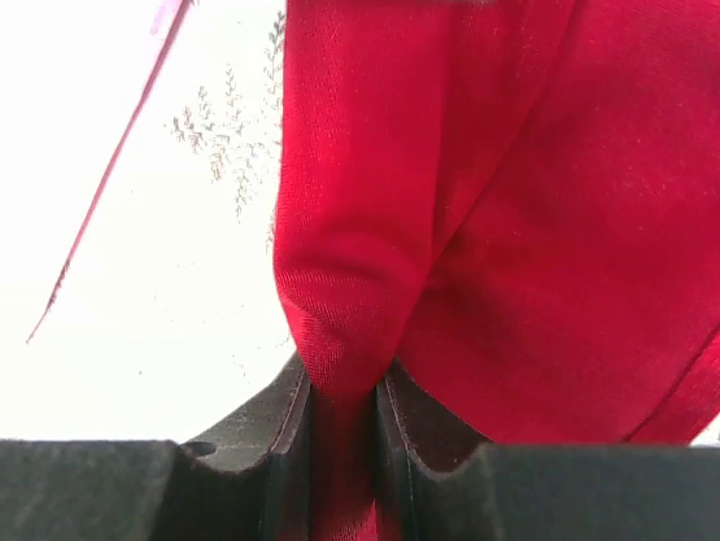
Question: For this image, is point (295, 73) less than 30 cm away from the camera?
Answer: yes

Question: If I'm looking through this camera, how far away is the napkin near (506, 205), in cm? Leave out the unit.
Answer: 12.0

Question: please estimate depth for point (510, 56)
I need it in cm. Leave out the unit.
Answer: 11.0

